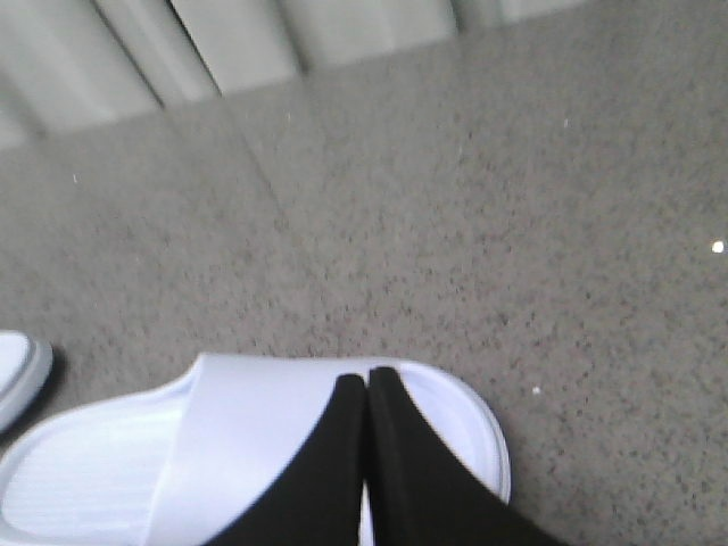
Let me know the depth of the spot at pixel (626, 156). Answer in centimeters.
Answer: That's 33.3 cm.
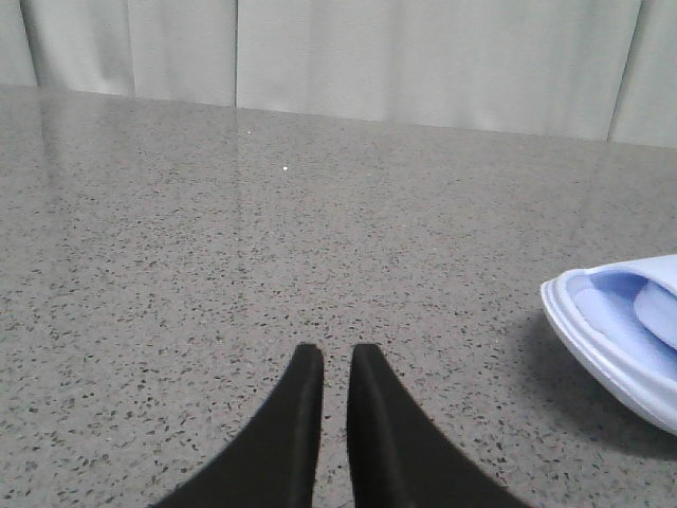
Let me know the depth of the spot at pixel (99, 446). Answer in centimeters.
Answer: That's 18.4 cm.
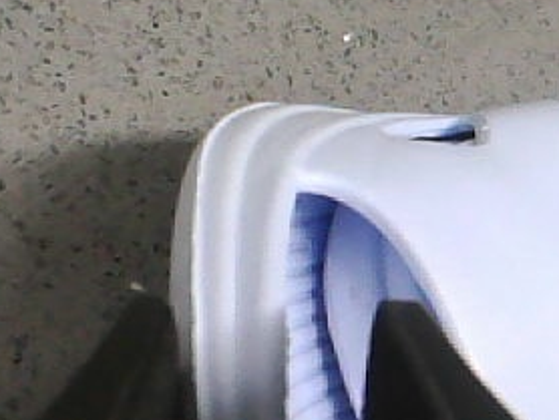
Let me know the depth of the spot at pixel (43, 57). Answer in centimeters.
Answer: That's 23.4 cm.
